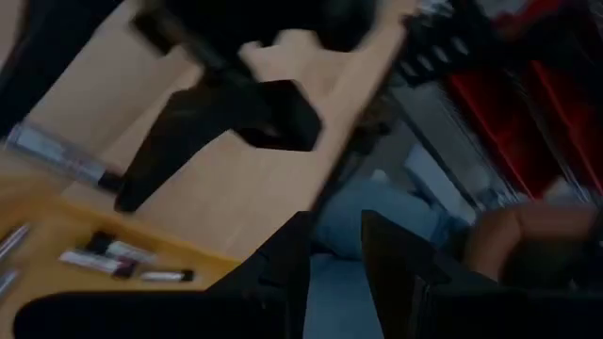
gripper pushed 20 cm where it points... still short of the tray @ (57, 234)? Nope.
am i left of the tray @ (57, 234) Nope.
